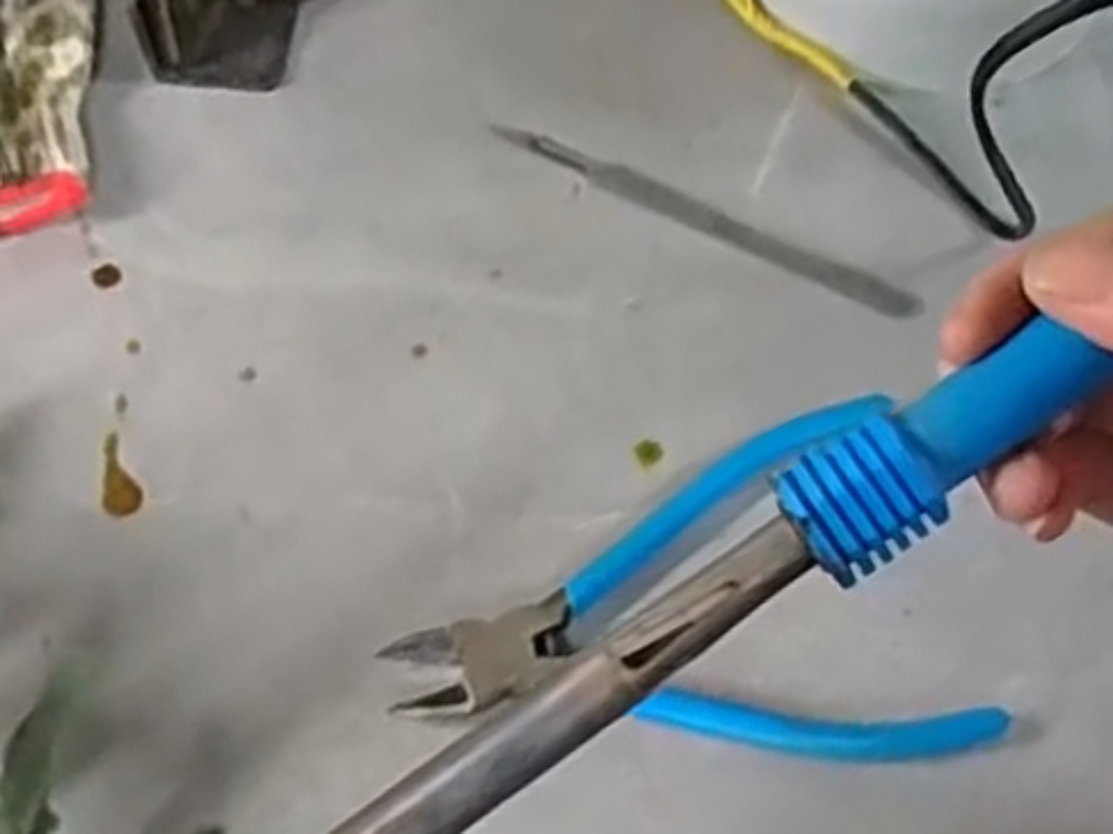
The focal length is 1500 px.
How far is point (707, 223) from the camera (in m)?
0.454
